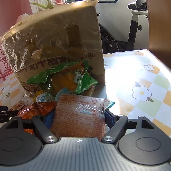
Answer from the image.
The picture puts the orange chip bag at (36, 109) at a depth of 17.3 cm.
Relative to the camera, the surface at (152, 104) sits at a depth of 19.0 cm.
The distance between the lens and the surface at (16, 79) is 44.9 cm.
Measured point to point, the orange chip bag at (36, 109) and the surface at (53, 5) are 106.6 cm apart.
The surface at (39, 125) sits 7.0 cm from the camera.
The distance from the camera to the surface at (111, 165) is 3.5 cm.
